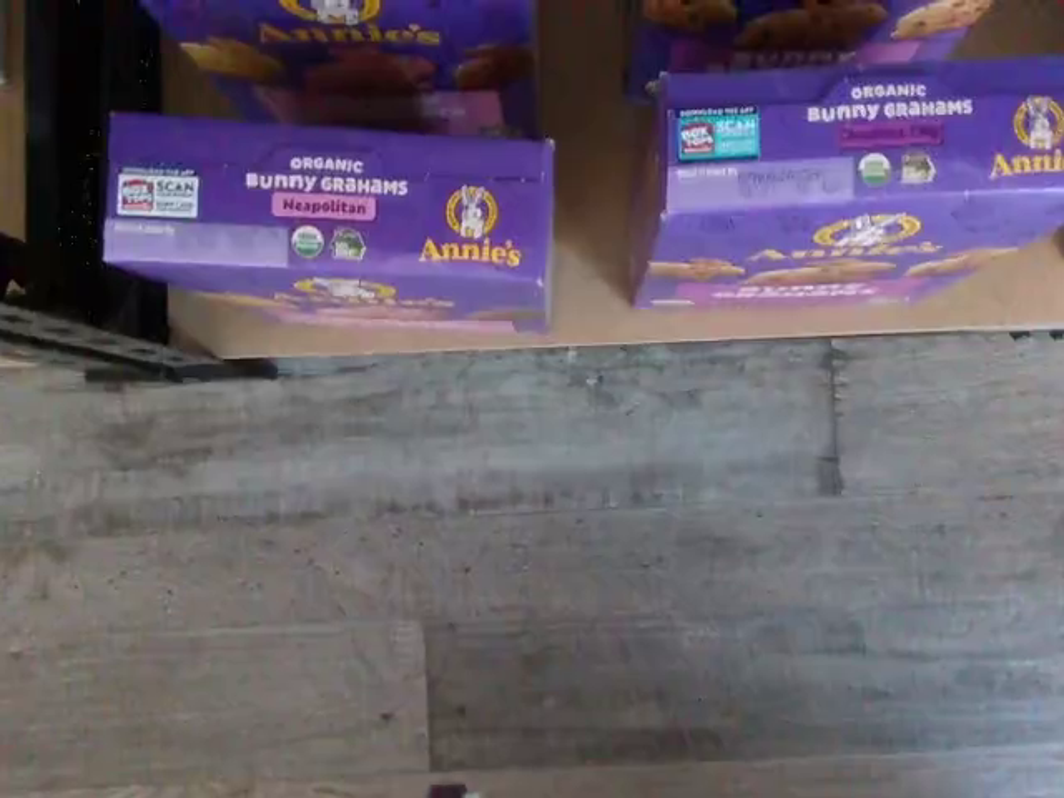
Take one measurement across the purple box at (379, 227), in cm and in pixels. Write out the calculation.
Physical size ≈ 13.6 cm
Endpoints: (108, 210), (551, 239)
Apparent size = √((551 − 108)² + (239 − 210)²) = 444 px
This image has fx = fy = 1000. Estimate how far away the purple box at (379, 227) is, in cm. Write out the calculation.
Depth = focal length × physical size / apparent size = 1000 × 13.6 / 444 = 30.6 cm
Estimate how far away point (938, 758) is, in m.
0.556
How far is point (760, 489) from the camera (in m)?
0.569
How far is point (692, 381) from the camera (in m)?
0.575
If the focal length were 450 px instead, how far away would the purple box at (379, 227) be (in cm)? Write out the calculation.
Depth = focal length × physical size / apparent size = 450 × 13.6 / 444 = 13.8 cm
